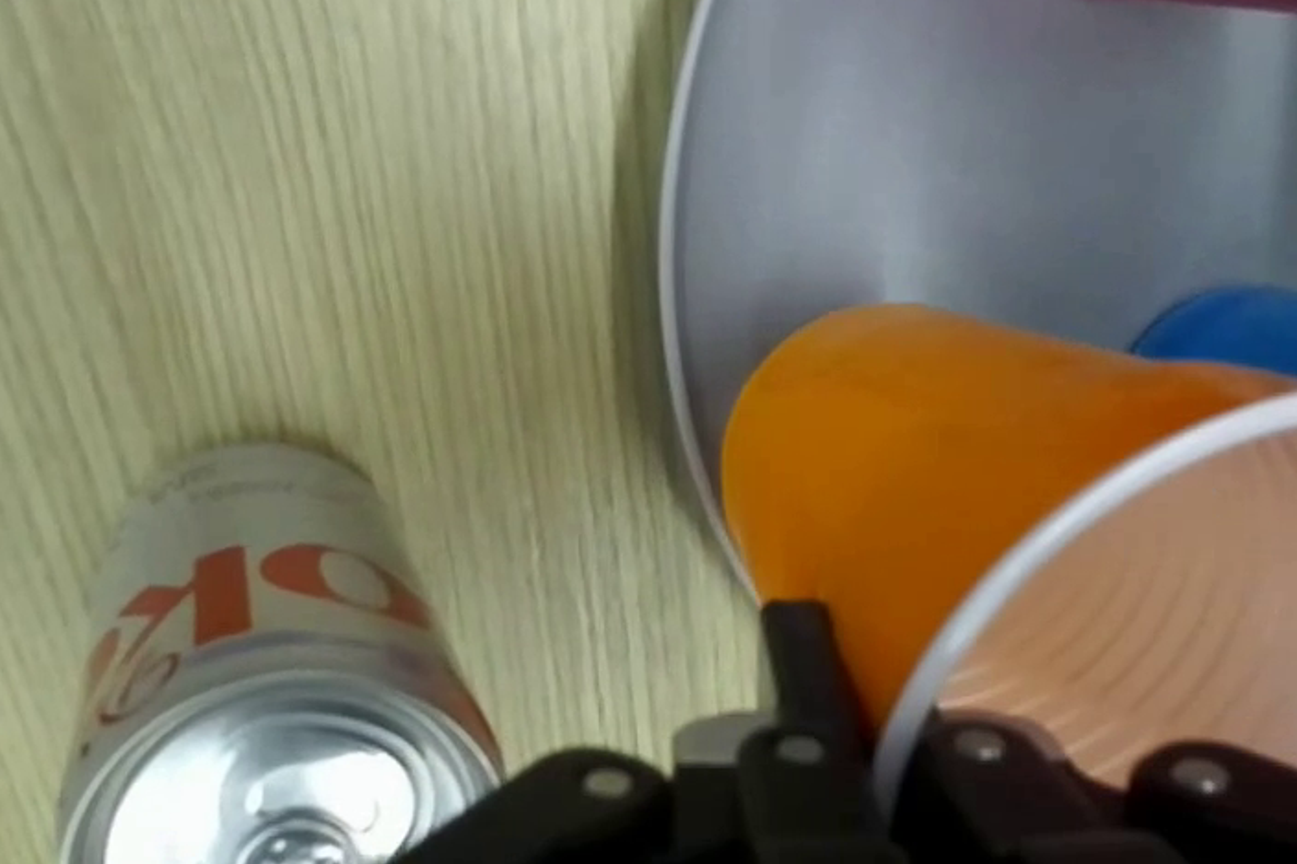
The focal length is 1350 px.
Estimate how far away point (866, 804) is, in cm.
11.8
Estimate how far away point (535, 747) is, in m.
0.292
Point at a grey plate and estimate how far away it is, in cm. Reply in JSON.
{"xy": [877, 140], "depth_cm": 26.0}
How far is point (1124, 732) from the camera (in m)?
0.209
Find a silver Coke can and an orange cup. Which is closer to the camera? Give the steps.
Silver Coke can: at (251, 533), depth ≈ 19.8 cm
Orange cup: at (914, 454), depth ≈ 16.1 cm
Depths: 16.1 < 19.8
Closer: orange cup
